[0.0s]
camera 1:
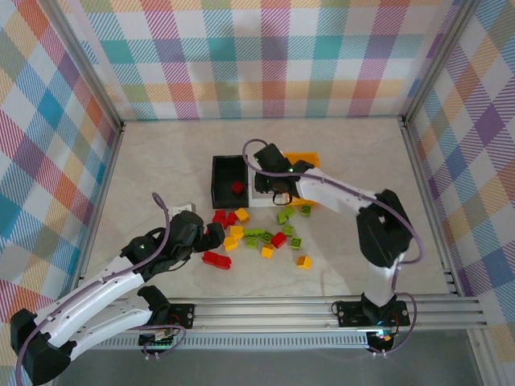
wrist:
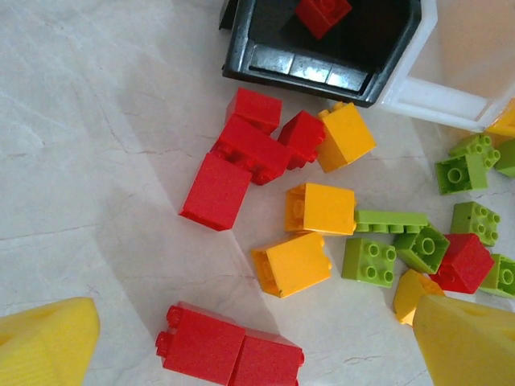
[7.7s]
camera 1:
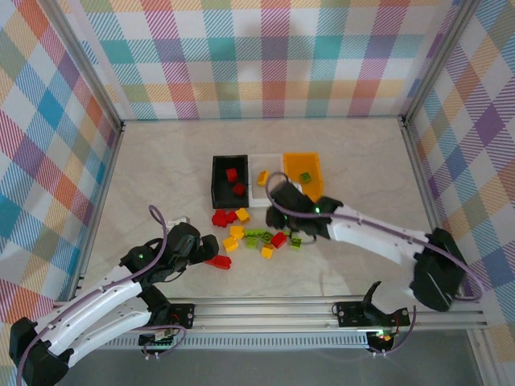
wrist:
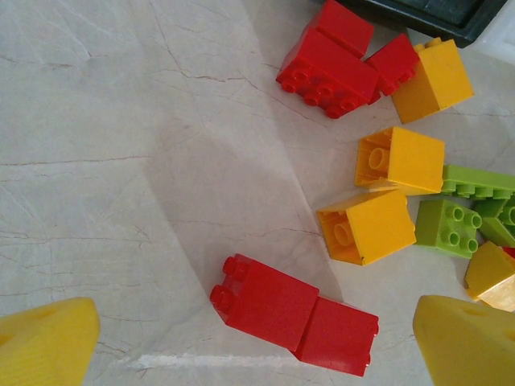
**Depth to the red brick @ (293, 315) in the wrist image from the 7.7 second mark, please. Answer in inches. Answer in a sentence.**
It's about 5.9 inches away.

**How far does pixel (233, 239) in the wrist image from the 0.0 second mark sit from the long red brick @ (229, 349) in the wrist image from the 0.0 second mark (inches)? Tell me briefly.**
Estimated: 2.8 inches.

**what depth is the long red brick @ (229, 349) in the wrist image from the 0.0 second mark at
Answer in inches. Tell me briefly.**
Roughly 7.0 inches from the viewpoint.

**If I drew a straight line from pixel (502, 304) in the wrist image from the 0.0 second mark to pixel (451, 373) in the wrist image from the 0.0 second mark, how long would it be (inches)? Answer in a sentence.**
My estimate is 11.5 inches.

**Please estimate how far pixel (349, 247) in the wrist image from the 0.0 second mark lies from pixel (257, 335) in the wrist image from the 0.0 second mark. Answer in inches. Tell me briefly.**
3.9 inches

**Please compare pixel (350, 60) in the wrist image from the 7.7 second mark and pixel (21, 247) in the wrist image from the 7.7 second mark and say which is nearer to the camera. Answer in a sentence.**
I'd say pixel (21, 247) in the wrist image from the 7.7 second mark.

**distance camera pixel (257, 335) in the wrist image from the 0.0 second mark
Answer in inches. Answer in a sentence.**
I'd say 7.6 inches.

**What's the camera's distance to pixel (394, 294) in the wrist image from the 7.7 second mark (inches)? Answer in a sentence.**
The depth is 8.1 inches.

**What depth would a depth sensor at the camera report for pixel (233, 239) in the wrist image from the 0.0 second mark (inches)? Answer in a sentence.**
I'd estimate 8.7 inches.

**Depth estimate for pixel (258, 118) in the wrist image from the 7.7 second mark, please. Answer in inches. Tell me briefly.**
Roughly 7.3 inches.

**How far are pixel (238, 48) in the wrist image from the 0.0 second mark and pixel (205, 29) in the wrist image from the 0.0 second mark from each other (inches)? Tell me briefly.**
Just about 2.4 inches.

